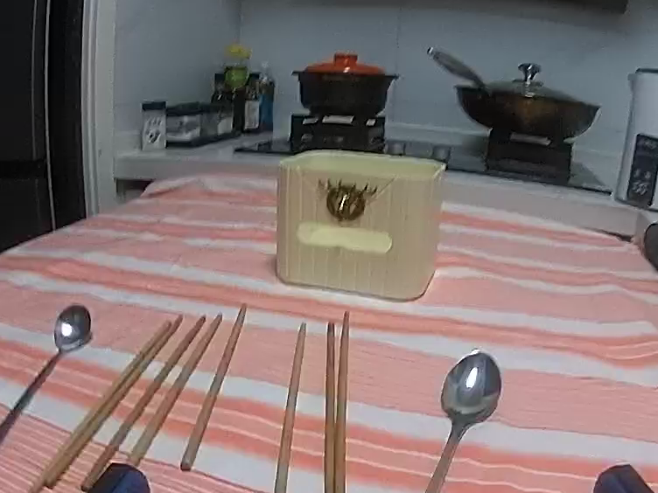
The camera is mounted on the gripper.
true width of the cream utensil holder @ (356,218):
6.4 inches
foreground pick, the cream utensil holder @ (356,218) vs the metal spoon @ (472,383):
The metal spoon
